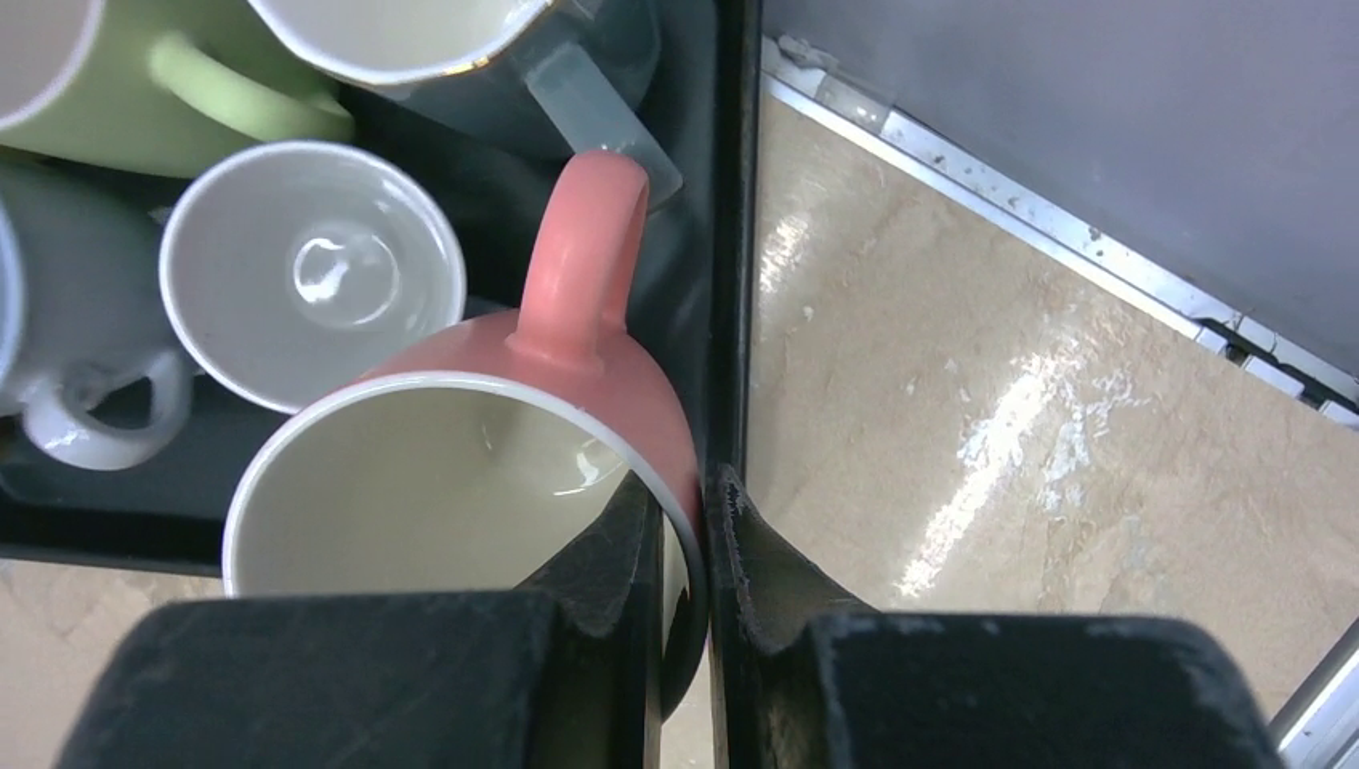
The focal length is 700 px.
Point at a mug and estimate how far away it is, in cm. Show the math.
Position in the image: (87, 337)
Edges: (96, 191), (96, 468)
Apparent size = 468 - 191 = 277 px
Physical size ~ 8.5 cm
Distance from the camera = focal length * physical size / apparent size = 700 * 8.5 / 277 = 21.5 cm
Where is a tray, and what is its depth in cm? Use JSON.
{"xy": [133, 519], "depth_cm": 28.5}
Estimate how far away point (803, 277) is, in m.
0.241
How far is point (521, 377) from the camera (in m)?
0.107
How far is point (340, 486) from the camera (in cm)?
13.2
